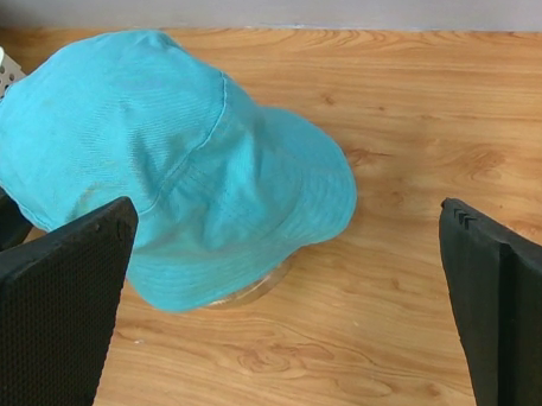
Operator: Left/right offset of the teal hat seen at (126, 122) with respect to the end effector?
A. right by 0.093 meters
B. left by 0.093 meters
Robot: B
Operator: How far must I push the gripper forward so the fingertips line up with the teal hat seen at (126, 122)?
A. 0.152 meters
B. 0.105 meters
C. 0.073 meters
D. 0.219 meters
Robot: B
